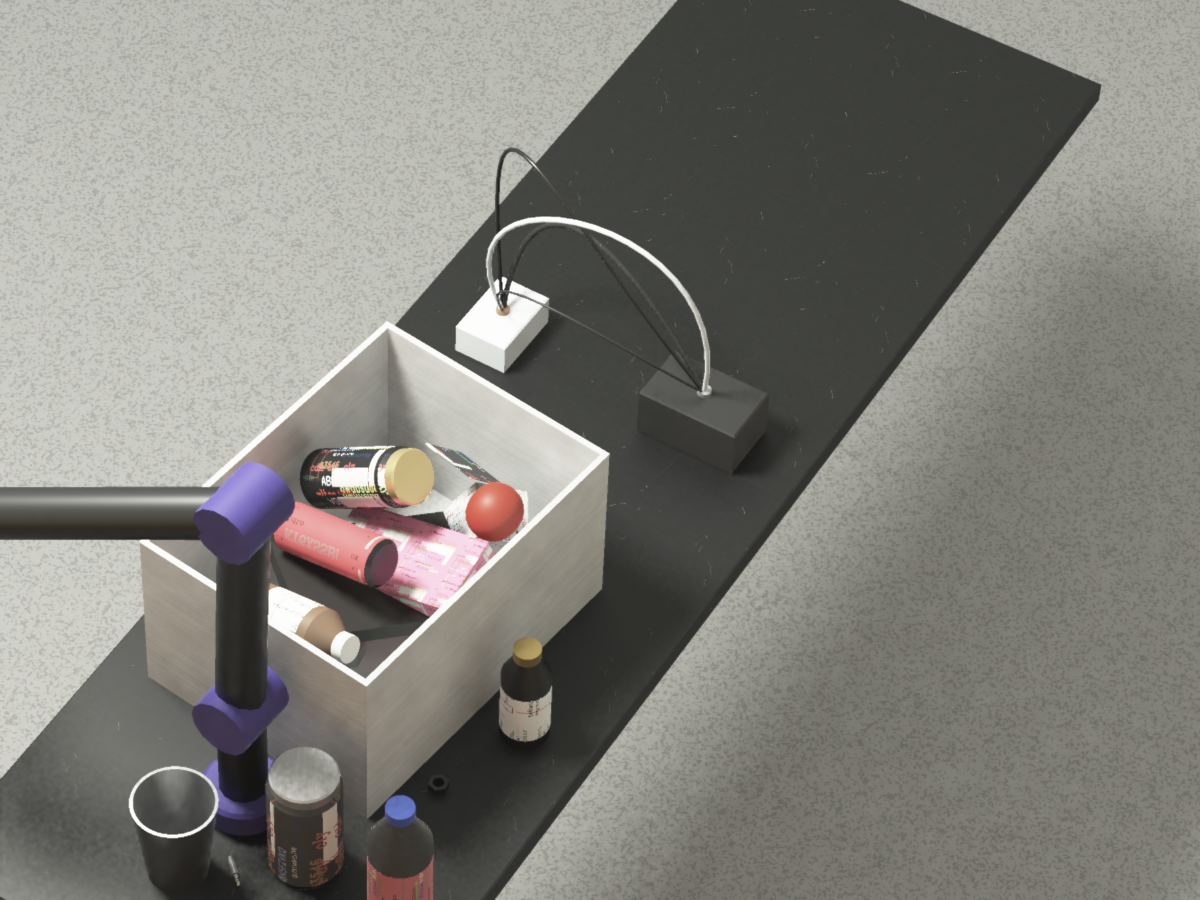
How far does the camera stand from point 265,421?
6.17 m

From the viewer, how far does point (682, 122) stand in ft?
17.50

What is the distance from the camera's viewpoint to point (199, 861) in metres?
4.53

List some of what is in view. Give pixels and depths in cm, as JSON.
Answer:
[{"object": "jar", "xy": [366, 477], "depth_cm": 468.1}, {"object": "card", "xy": [464, 464], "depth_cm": 474.2}]

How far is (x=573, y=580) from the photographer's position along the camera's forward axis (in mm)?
4773

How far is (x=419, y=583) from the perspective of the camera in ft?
15.34

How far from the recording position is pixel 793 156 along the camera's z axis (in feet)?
17.40

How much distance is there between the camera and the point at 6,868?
457.5 cm

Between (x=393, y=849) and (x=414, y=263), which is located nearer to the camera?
(x=393, y=849)

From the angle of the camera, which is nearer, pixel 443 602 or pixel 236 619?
pixel 236 619

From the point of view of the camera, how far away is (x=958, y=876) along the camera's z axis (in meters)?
5.69

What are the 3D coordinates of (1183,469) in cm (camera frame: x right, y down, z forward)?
(80.3, 2.7, 616.5)

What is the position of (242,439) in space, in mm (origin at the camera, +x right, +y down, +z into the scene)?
(-490, -14, 6141)

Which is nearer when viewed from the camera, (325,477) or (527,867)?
(325,477)

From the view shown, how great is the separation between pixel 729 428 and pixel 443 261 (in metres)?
1.52

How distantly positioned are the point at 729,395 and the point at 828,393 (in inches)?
5.81

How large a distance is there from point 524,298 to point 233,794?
772mm

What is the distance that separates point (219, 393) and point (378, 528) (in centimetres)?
149.3
